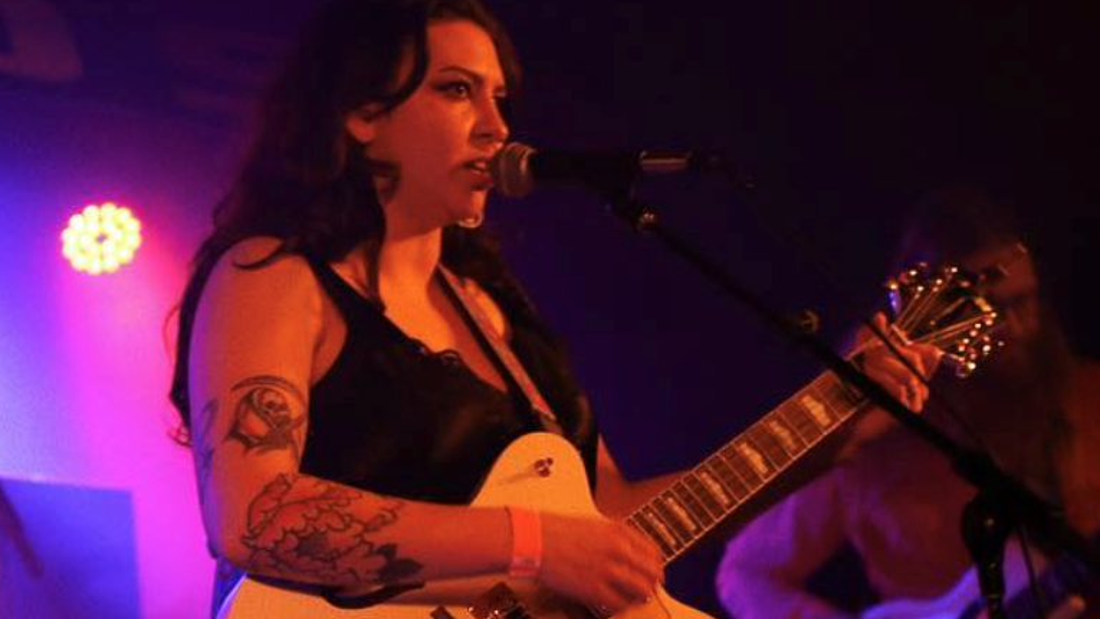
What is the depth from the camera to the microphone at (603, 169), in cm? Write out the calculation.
Edges: (494, 165), (710, 165)
Physical size parallel to the image plane ≈ 28.3 cm
Apparent size = 710 - 494 = 216 px
Focal length ≈ 2200 px
Distance = focal length × physical size / apparent size = 2200 × 28.3 / 216 = 288.2 cm
